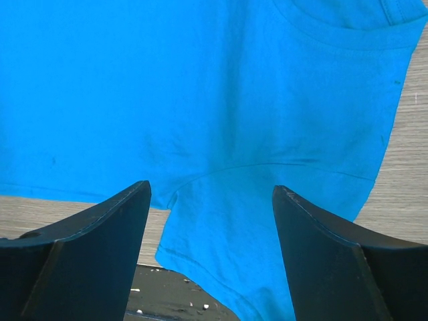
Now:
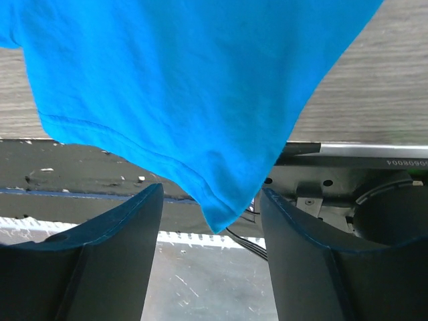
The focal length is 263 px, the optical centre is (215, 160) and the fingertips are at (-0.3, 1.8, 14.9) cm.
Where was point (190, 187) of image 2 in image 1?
[245, 316]
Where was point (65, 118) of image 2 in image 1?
[174, 251]
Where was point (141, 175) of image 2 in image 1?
[206, 303]
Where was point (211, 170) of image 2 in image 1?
[263, 303]
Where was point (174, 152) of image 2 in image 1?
[236, 286]
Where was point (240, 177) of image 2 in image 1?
[285, 309]
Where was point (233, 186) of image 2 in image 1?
[279, 316]
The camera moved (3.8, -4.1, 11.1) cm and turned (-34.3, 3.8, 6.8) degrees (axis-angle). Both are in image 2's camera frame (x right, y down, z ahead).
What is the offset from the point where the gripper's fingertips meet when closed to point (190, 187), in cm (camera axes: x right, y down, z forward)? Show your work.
Match in image 1: (245, 316)
Lens distortion: too large to triangulate
Estimated depth ≈ 19.9 cm
Right of the camera = (x − centre x) × depth / focal length = (190 − 215) × 19.9 / 263 = -1.9 cm
Down from the camera = (y − centre y) × depth / focal length = (187 − 160) × 19.9 / 263 = 2.0 cm
Offset = (right, down, depth) − fingertips = (-1.9, 2.0, 19.9) − (-0.3, 1.8, 14.9) = (-1.6, 0.2, 5.0) cm
Between the fingers? no
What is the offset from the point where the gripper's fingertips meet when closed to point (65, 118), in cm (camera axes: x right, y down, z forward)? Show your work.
Match in image 1: (174, 251)
Lens distortion: small
With the camera's turn undone = (174, 251) rotated by (34.3, -3.8, -6.8) degrees = (158, 94)
Disparity in x = 158 − 65 = 93 px
Pixels from centre = 158 − 215 = -57 px
Depth = (focal length × move right − pixels from centre × move ahead) / disparity = (263 × 3.8 − (-57) × 11.1) / 93 = (999.4 − (-632.7)) / 93 = 1632.1 / 93 = 17.5 cm
Right of the camera = (x − centre x) × depth / focal length = (65 − 215) × 17.5 / 263 = -10.0 cm
Down from the camera = (y − centre y) × depth / focal length = (118 − 160) × 17.5 / 263 = -2.8 cm
Offset = (right, down, depth) − fingertips = (-10.0, -2.8, 17.5) − (-0.3, 1.8, 14.9) = (-9.7, -4.6, 2.6) cm
Between the fingers? no
